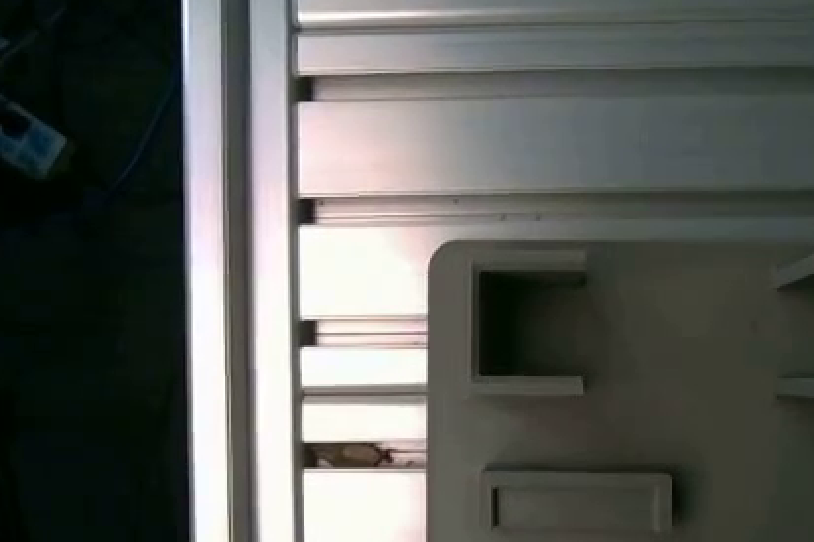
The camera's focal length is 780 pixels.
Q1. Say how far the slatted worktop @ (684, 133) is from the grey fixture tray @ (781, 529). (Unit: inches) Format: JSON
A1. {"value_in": 5.1}

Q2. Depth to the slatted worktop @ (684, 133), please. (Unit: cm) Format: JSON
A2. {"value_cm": 24.9}

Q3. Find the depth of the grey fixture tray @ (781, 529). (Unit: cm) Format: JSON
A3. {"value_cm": 24.3}

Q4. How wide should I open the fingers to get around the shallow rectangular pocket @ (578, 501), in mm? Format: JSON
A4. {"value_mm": 18}

